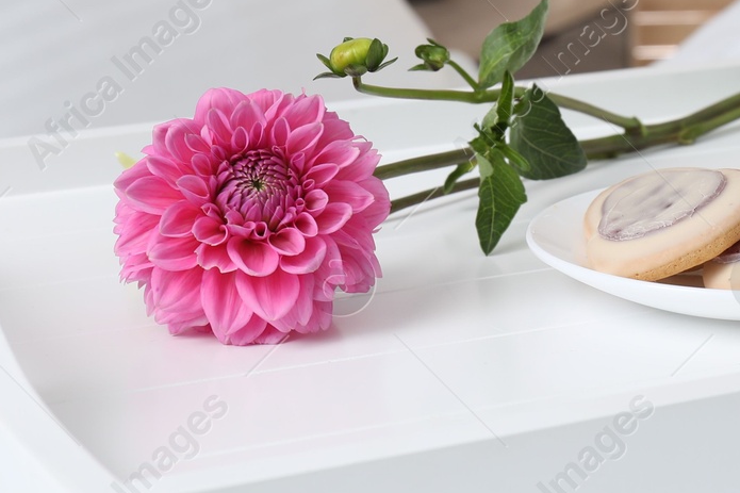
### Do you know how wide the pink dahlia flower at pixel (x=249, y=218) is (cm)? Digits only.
8.3

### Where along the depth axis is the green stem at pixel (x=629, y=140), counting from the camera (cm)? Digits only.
87.2

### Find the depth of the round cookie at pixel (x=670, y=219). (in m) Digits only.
0.691

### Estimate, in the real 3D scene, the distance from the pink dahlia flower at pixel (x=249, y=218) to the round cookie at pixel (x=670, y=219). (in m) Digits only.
0.126

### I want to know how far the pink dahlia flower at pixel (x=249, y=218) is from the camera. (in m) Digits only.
0.681

